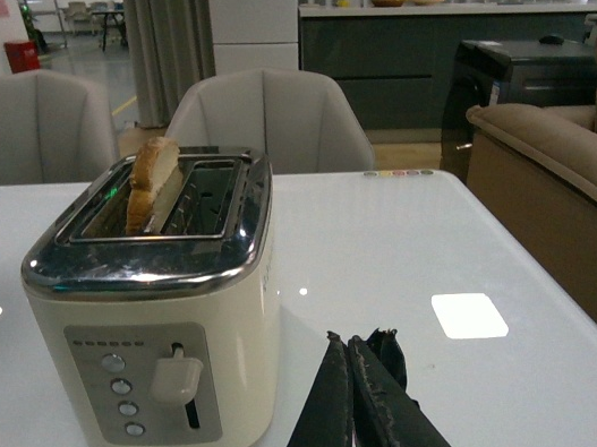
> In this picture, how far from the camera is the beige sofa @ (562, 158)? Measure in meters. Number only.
1.248
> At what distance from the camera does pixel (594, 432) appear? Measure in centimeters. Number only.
37.5
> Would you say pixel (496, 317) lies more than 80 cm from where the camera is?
no
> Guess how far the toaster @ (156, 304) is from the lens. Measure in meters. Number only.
0.250
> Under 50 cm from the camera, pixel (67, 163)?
no
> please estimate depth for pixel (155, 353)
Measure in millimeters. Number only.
265
